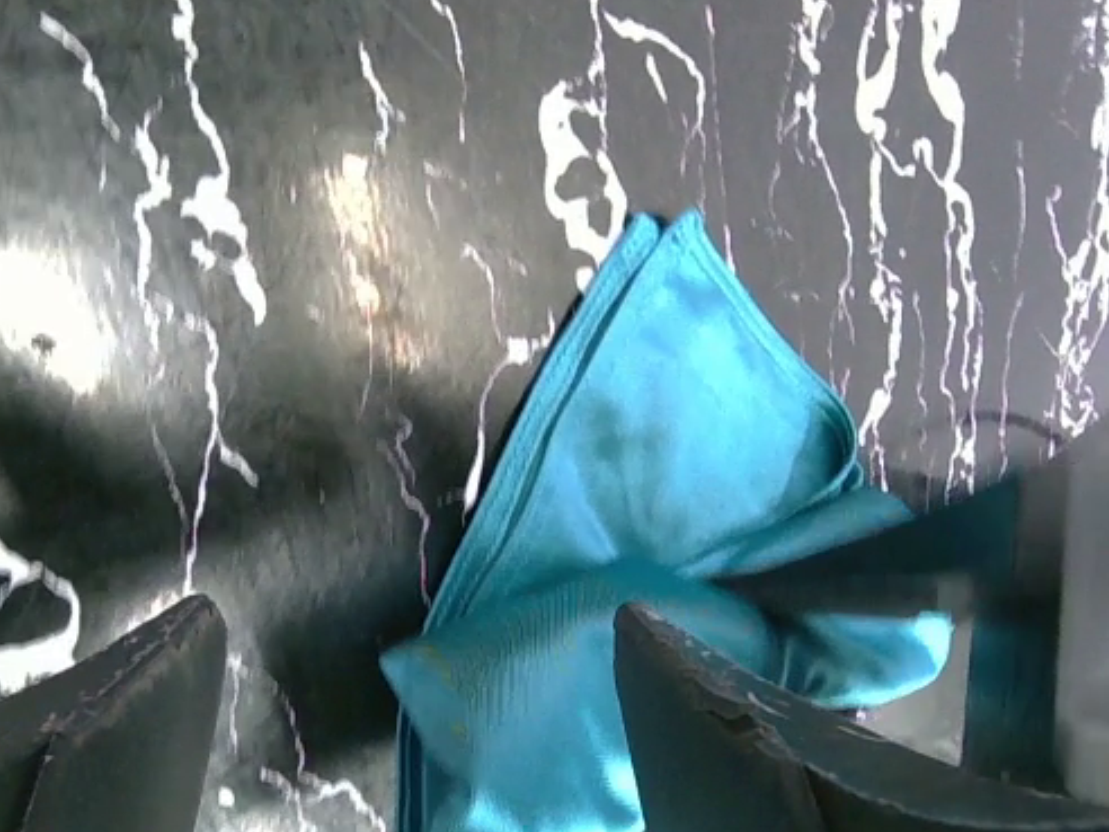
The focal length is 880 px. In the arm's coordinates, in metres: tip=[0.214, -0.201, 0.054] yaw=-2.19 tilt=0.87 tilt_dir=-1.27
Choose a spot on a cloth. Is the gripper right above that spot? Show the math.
Cloth: at (681, 454)
Going straight down, the gripper lands at: (298, 561)
Gap right in the image ≈ 0.117 m
Gap up in the image ≈ 0.016 m
Image right, in the arm's axes = (cos(yaw), sin(yaw)) = (cos(-2.19), sin(-2.19)) = (-0.580, -0.814)
Image up, in the arm's axes = (-sin(yaw), cos(yaw)) = (0.814, -0.580)
Move = gap right × image right + gap up × image up = 0.117 × (-0.580, -0.814) + 0.016 × (0.814, -0.580) = (-0.055, -0.105) m
Target = tip + move = (0.214, -0.201) + (-0.055, -0.105) = (0.159, -0.306) m
Length of the move = √((-0.055)² + (-0.105)²) = 0.119 m
Lined up (within 0.02 m)? 0.119 ≥ 0.02, so no
